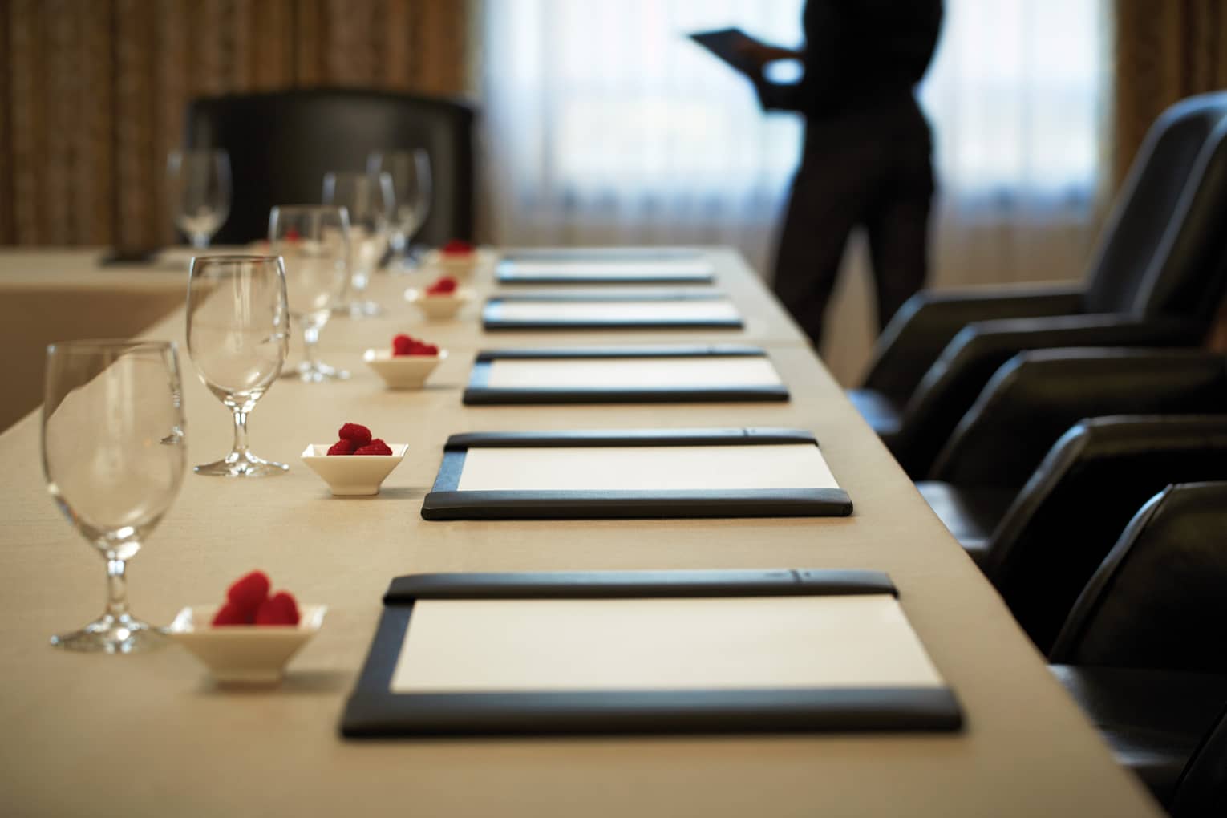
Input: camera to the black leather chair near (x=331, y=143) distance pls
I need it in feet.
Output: 14.0 feet
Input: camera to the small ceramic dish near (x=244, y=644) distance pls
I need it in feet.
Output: 4.0 feet
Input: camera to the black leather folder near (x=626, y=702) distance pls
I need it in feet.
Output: 3.9 feet
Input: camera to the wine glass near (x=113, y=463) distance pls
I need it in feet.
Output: 4.1 feet
